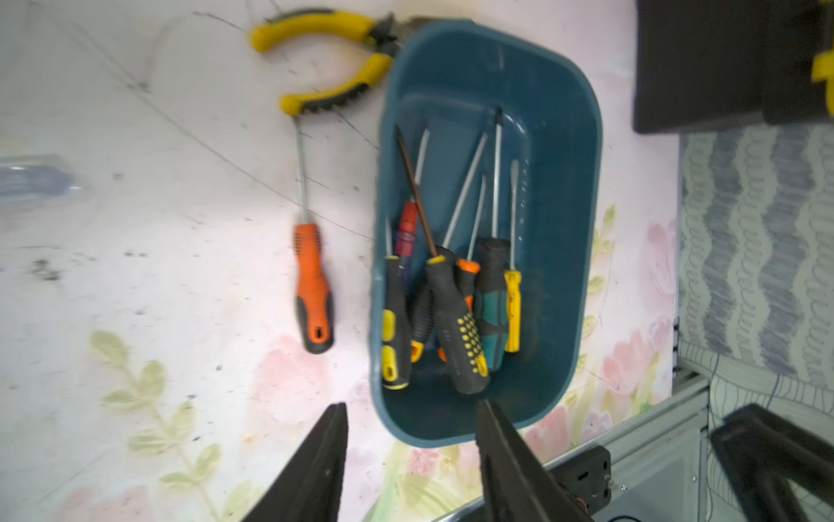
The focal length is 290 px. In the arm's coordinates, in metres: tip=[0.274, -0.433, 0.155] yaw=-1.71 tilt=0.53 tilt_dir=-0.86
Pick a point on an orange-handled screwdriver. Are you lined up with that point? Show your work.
Orange-handled screwdriver: pixel (313, 289)
Where the gripper would land: (347, 312)
Error right in the picture ≈ -0.024 m
Error up in the picture ≈ 0.020 m
Picture right, in the arm's axes = (cos(yaw), sin(yaw)) = (cos(-1.71), sin(-1.71)) = (-0.139, -0.990)
Picture up, in the arm's axes = (-sin(yaw), cos(yaw)) = (0.990, -0.139)
Move = error right × picture right + error up × picture up = -0.024 × (-0.139, -0.990) + 0.020 × (0.990, -0.139) = (0.023, 0.021) m
Target = tip + move = (0.274, -0.433) + (0.023, 0.021) = (0.297, -0.412) m
Length of the move = √(0.023² + 0.021²) = 0.031 m
Lined up (within 0.02 m)? 0.031 ≥ 0.02, so no
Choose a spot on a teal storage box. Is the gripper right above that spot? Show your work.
Teal storage box: pixel (554, 148)
Where the gripper would land: (347, 312)
Error right in the picture ≈ 0.174 m
Error up in the picture ≈ 0.122 m
Picture right, in the arm's axes = (cos(yaw), sin(yaw)) = (cos(-1.71), sin(-1.71)) = (-0.139, -0.990)
Picture up, in the arm's axes = (-sin(yaw), cos(yaw)) = (0.990, -0.139)
Move = error right × picture right + error up × picture up = 0.174 × (-0.139, -0.990) + 0.122 × (0.990, -0.139) = (0.097, -0.189) m
Target = tip + move = (0.274, -0.433) + (0.097, -0.189) = (0.371, -0.622) m
Length of the move = √(0.097² + (-0.189)²) = 0.212 m
Lined up (within 0.02 m)? 0.212 ≥ 0.02, so no
